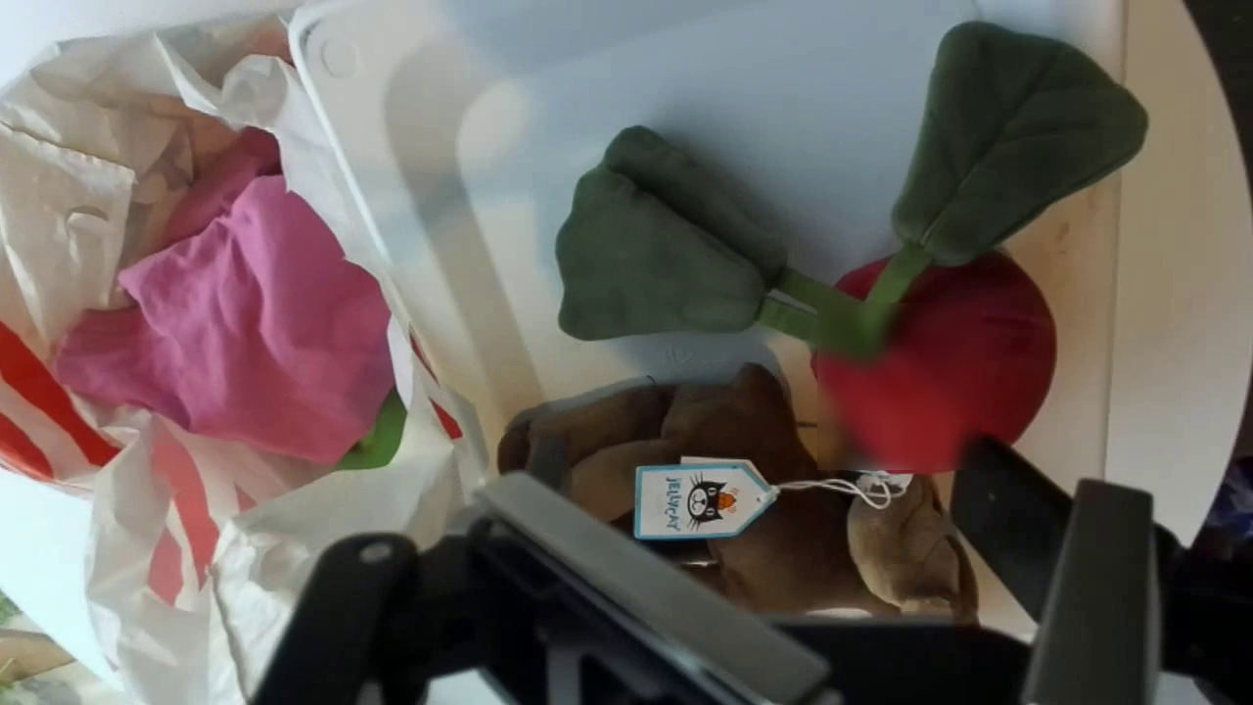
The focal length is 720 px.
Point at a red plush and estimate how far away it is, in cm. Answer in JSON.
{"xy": [954, 383], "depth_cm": 22.4}
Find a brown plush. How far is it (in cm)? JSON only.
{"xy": [785, 569], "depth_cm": 28.2}
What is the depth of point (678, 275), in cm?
24.8
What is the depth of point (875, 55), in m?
0.240
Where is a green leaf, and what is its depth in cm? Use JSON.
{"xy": [1033, 123], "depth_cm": 21.1}
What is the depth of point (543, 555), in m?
0.103
